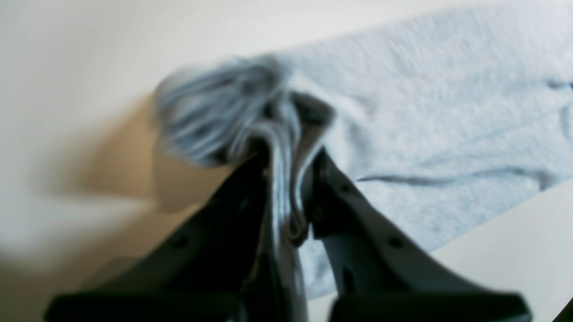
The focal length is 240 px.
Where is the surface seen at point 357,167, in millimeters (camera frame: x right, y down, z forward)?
(40, 3, 149)

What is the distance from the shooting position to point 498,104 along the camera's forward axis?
0.573 ft

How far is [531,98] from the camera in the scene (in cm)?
17.8

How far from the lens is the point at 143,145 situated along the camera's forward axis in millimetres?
134

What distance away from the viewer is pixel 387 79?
153mm

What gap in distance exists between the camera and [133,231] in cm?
13.3

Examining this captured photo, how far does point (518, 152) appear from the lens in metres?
0.181

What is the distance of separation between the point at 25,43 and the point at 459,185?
0.906 ft

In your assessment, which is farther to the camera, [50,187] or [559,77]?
[559,77]

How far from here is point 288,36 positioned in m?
0.153

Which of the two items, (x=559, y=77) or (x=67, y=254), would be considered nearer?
(x=67, y=254)

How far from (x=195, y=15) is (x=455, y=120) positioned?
0.181 meters

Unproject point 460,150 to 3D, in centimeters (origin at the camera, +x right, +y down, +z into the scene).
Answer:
(11.9, -0.9, 17.1)

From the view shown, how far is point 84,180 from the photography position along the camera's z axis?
127 mm

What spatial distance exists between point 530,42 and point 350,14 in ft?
0.445

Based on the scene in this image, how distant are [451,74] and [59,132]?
23.6cm

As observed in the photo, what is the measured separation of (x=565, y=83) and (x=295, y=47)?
8.31 inches

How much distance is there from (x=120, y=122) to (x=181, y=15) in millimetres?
71

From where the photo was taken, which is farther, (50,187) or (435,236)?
(435,236)

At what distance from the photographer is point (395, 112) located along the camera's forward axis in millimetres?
154

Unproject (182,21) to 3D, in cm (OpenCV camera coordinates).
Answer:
(-6.3, -8.3, 14.0)
